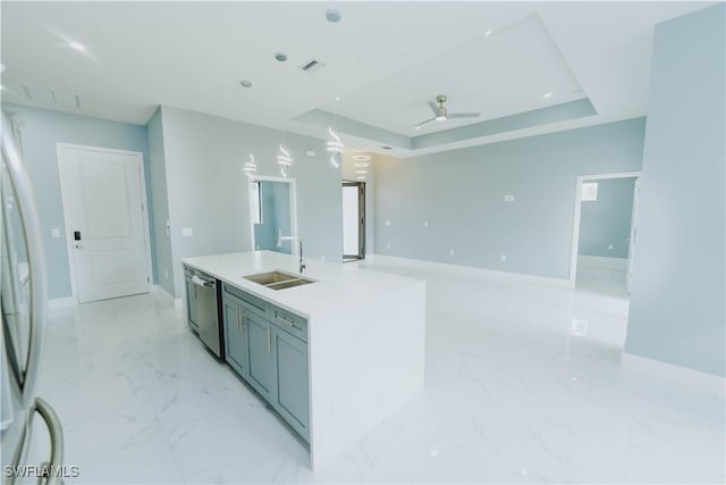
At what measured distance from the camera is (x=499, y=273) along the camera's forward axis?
245 inches

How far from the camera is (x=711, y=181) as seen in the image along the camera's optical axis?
225 cm

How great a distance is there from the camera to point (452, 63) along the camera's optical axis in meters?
3.33

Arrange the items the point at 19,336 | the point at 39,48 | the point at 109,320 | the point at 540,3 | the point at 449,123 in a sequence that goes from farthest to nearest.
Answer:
the point at 449,123 > the point at 109,320 > the point at 39,48 > the point at 540,3 > the point at 19,336

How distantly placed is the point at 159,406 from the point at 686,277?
4.09m

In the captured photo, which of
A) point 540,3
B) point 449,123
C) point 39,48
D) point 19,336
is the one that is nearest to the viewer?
point 19,336

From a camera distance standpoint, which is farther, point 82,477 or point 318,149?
point 318,149

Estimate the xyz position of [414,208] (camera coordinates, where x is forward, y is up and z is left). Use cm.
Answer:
(755, 84, -128)

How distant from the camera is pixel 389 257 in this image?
8.21 meters

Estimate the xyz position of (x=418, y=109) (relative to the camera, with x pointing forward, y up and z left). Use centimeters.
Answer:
(484, 211, -87)

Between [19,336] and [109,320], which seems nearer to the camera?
[19,336]

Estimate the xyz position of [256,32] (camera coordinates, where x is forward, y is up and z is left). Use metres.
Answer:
(2.42, 1.67, 0.84)

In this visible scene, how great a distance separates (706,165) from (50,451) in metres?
3.82

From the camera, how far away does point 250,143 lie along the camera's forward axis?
4770mm

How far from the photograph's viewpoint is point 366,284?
2.21 metres

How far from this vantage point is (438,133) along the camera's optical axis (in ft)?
20.2

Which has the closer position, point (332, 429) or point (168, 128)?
point (332, 429)

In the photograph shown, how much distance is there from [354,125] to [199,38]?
3219 mm

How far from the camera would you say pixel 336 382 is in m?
1.74

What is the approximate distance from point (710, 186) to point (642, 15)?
1382 mm

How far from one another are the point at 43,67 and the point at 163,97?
1.01 m

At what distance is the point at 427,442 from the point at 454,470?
0.23m

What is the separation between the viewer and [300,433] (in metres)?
1.79
